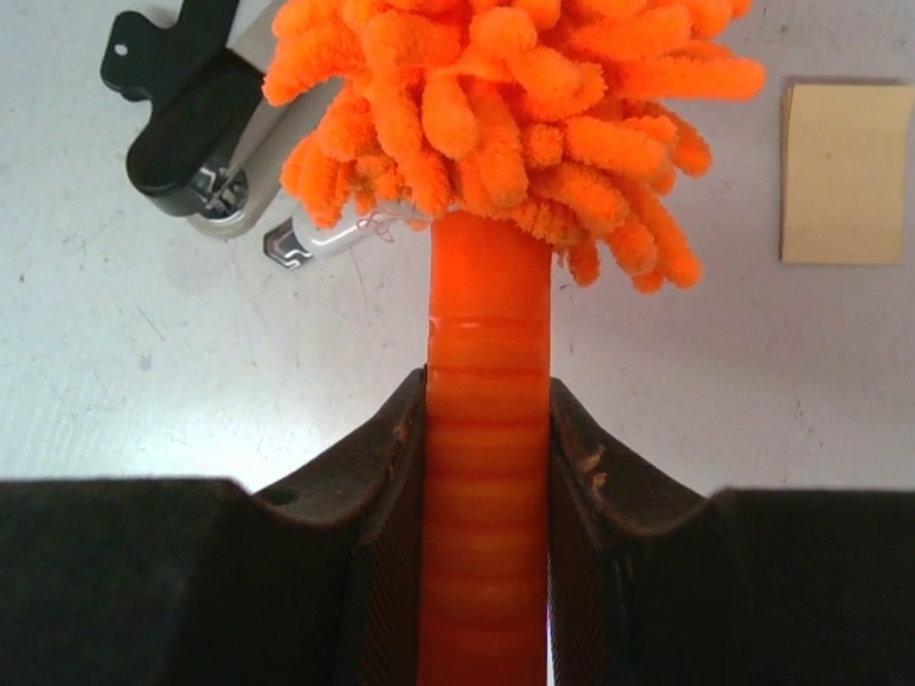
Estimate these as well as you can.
<question>teleop here, will the yellow sticky note at pixel (x=847, y=130) fit between the pads at 7cm open? Reply YES or NO.</question>
<answer>YES</answer>
<question>The length of the yellow sticky note at pixel (x=847, y=130) is what, in centimeters? Tell me briefly.</question>
<answer>Somewhere around 7.6cm.</answer>
<question>Find which of the yellow sticky note at pixel (x=847, y=130) and the ribbed orange handle at pixel (x=489, y=303) lies farther from the camera. Answer in a sentence.</question>
<answer>My answer is the yellow sticky note.</answer>
